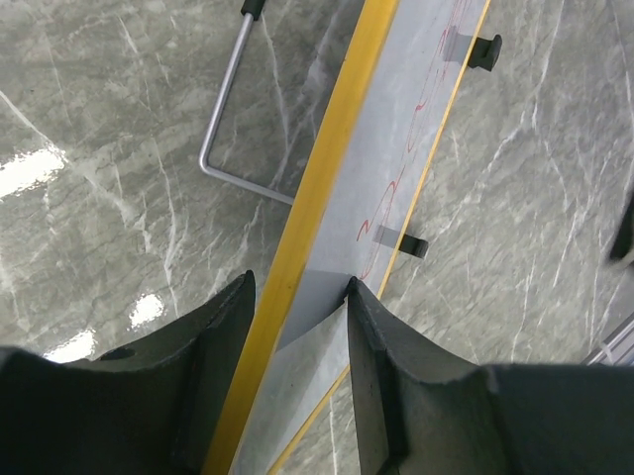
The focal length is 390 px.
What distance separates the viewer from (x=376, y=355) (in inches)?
3.14

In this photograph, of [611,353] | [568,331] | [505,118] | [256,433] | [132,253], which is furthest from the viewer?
[611,353]

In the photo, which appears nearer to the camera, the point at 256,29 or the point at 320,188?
the point at 320,188

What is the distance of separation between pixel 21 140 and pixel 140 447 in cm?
19.1

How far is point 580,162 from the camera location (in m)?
0.39

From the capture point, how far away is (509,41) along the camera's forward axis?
308 millimetres

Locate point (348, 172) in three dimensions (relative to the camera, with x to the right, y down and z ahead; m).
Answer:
(0.008, -0.017, 0.098)

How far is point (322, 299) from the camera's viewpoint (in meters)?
0.12

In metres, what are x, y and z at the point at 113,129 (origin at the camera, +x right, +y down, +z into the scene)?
(-0.106, -0.058, 0.203)

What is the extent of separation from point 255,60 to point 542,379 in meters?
0.23

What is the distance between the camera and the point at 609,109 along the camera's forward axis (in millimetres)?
387

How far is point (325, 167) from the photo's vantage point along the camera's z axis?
0.291 feet

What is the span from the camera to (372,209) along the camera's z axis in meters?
0.14

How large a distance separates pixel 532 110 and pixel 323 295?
1.044ft

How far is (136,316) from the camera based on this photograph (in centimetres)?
23.0

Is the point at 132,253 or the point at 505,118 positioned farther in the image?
the point at 505,118

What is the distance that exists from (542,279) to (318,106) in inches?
12.08
